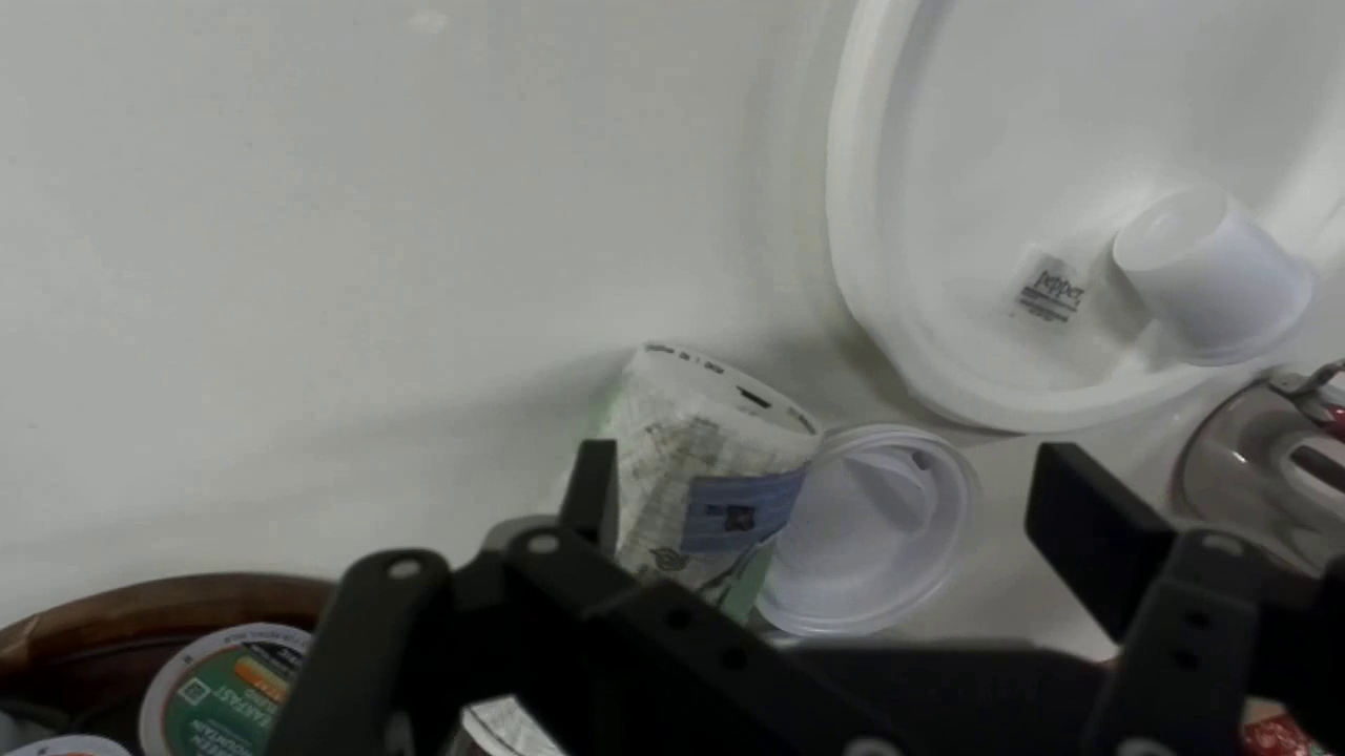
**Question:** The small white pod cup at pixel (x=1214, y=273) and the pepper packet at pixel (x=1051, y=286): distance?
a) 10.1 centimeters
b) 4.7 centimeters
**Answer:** b) 4.7 centimeters

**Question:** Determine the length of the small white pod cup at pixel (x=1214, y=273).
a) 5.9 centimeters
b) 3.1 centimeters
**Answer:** a) 5.9 centimeters

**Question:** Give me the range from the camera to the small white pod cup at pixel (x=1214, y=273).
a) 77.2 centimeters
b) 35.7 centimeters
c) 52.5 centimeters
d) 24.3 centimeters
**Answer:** d) 24.3 centimeters

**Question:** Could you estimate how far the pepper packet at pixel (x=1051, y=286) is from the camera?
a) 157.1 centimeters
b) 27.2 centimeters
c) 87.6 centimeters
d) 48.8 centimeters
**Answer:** b) 27.2 centimeters

